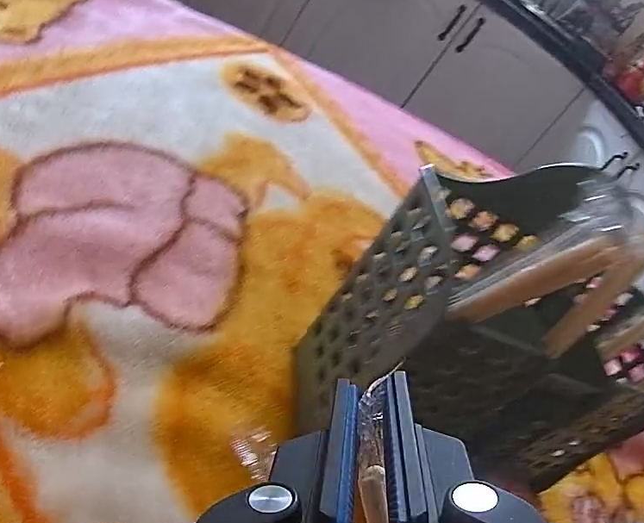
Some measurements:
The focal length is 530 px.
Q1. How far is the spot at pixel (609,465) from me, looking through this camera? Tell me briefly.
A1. I'd say 353 millimeters.

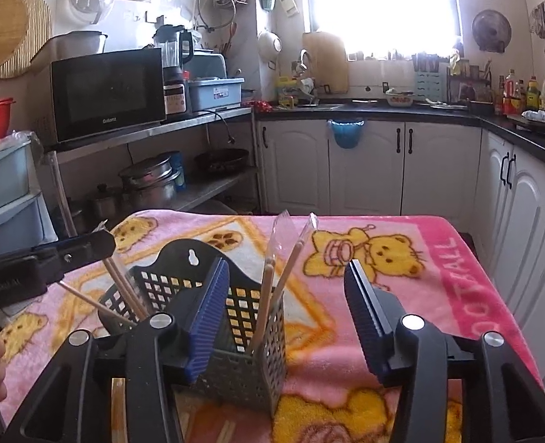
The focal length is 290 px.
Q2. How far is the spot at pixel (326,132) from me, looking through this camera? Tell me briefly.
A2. I'd say 1461 millimeters.

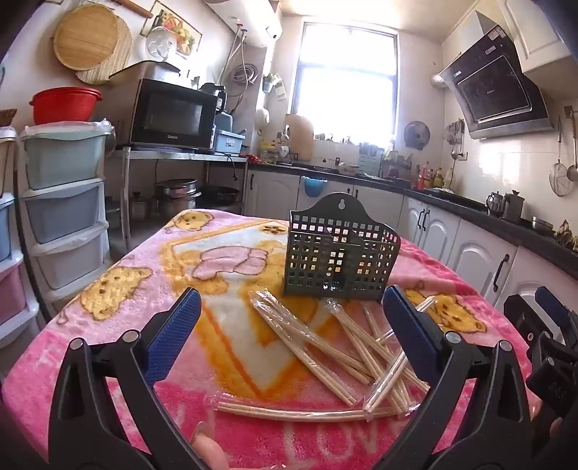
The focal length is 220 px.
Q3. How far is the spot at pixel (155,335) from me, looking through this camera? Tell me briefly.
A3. I'd say 64 millimeters.

